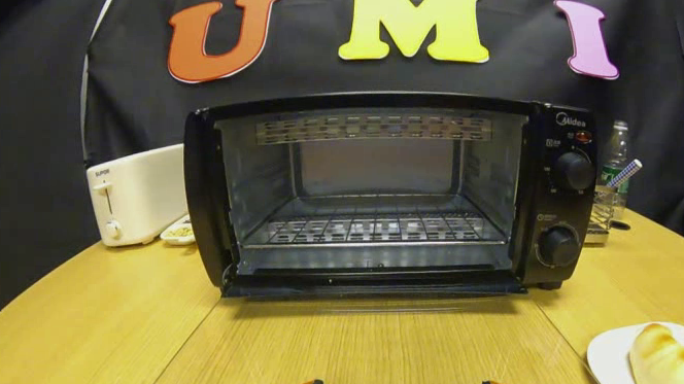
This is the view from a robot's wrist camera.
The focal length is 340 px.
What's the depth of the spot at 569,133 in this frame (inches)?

~8.2 inches

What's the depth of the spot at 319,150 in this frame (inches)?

~17.3 inches

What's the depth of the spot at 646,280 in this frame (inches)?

~9.4 inches

